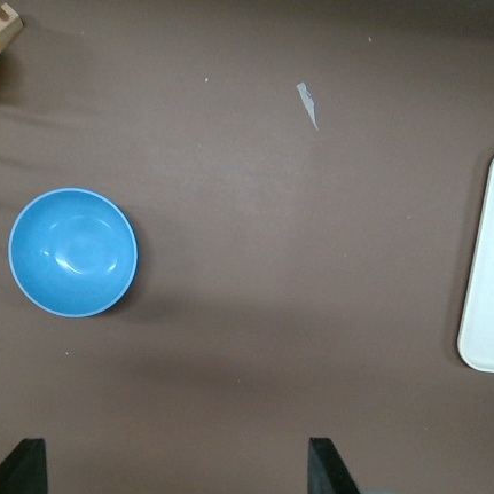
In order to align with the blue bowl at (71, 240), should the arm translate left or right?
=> Left.
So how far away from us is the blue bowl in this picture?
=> 49.6 centimeters.
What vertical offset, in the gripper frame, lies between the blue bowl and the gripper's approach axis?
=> Up 7.7 centimeters.
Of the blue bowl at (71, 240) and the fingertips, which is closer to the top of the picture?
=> The blue bowl at (71, 240).
